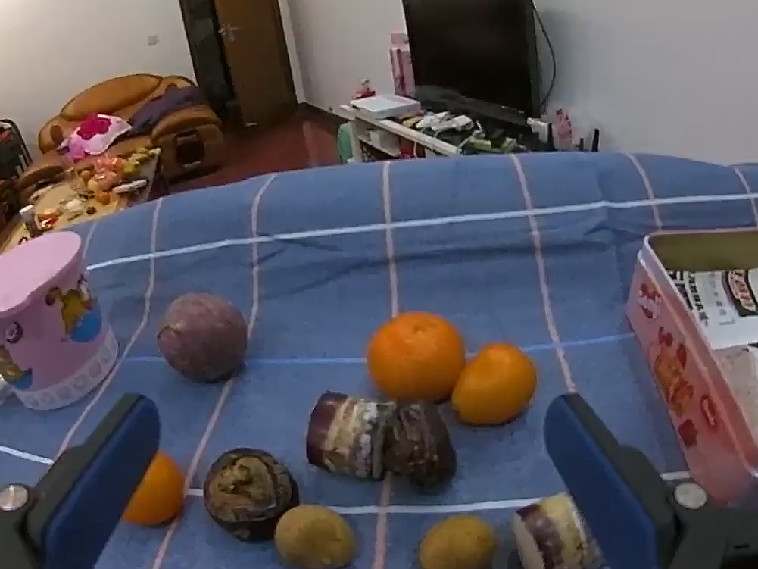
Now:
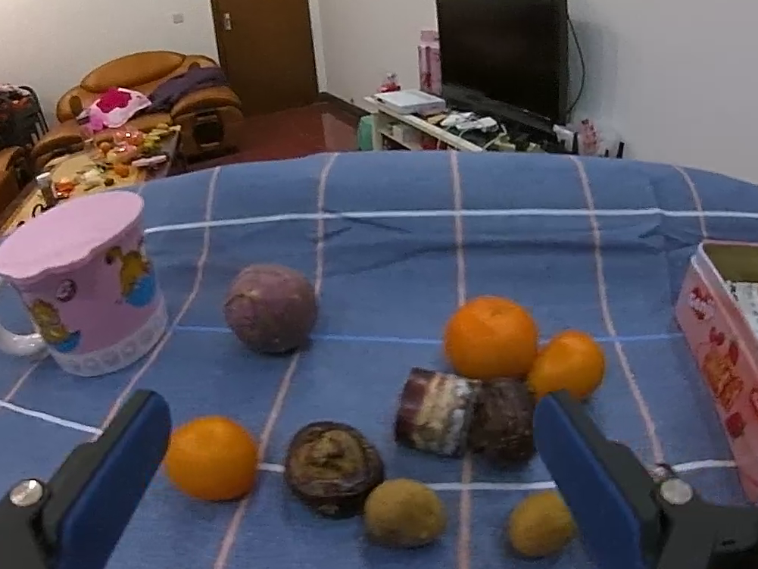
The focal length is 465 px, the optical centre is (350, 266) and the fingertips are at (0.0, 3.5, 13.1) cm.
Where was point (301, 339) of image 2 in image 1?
[234, 364]
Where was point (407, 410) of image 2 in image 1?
[317, 435]
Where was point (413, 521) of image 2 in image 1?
[316, 547]
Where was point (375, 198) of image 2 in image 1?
[308, 218]
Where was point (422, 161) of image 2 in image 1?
[358, 175]
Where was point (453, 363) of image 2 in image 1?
[377, 383]
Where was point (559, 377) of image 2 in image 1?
[485, 392]
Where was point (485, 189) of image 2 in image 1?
[418, 198]
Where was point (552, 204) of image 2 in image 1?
[488, 207]
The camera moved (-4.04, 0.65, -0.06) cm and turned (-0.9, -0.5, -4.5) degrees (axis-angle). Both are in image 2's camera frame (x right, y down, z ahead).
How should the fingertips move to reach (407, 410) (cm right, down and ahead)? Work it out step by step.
In image 1: (317, 435)
Lens distortion: small
Without the rotation = (317, 435) rotated by (0.9, 0.5, 4.5) degrees = (308, 424)
Shift in x = 308 - 407 = -99 px
Pixels from centre = 308 - 350 = -42 px
Depth = (focal length × move right - pixels from centre × move ahead) / shift = (465 × (-4.04) - (-42) × (-0.06)) / (-99) = (-1878.6 - 2.52) / (-99) = -1881.12 / (-99) = 19.0 cm
Right of the camera ≈ 2.4 cm
Down from the camera ≈ 6.1 cm
From the fingertips = (right, down, depth) - fingertips = (2.4, 6.1, 19.0) - (0.0, 3.5, 13.1) = (2.4, 2.6, 5.9) cm
Would the fingertips close on that exact spot? no
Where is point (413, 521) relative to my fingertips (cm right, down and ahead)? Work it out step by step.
In image 1: (316, 547)
Lens distortion: too large to triangulate
Depth ≈ 14.5 cm
Right of the camera ≈ 2.2 cm
Down from the camera ≈ 9.0 cm
From the fingertips = (right, down, depth) - fingertips = (2.2, 9.0, 14.5) - (0.0, 3.5, 13.1) = (2.2, 5.5, 1.4) cm
Would the fingertips close on that exact spot? no
